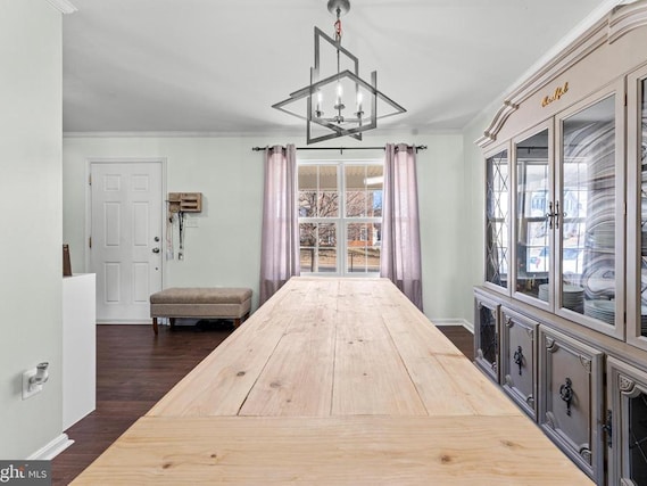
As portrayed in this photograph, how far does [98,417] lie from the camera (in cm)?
224

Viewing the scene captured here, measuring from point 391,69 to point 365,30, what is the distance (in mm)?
591

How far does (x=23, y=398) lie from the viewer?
1.69 m

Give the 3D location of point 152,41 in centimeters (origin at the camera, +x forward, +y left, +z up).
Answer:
(236, 114, 135)

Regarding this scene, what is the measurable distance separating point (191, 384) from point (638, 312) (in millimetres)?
1511

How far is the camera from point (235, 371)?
0.81 m

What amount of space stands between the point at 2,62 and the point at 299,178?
2987mm

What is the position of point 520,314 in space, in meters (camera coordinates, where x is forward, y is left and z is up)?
(1.92, -1.12, -0.41)

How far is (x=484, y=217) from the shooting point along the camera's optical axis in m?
2.77

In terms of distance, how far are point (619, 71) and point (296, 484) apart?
177 cm

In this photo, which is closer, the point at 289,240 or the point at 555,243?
the point at 555,243

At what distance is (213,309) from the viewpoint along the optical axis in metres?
3.90

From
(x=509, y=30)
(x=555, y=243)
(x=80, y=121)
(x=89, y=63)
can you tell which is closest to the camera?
(x=555, y=243)

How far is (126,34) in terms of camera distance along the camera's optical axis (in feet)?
7.48

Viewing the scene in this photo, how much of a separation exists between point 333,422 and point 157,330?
4.01 meters

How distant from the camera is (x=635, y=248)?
4.01 feet

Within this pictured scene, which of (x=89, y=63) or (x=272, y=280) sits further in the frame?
(x=272, y=280)

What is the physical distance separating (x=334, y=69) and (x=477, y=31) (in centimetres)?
104

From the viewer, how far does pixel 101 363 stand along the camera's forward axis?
3115mm

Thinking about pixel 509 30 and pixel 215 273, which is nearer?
pixel 509 30

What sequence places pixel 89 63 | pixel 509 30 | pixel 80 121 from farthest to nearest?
1. pixel 80 121
2. pixel 89 63
3. pixel 509 30

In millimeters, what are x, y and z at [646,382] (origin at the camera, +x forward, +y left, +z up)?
(1099, -1072, -464)

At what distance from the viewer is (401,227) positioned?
404cm
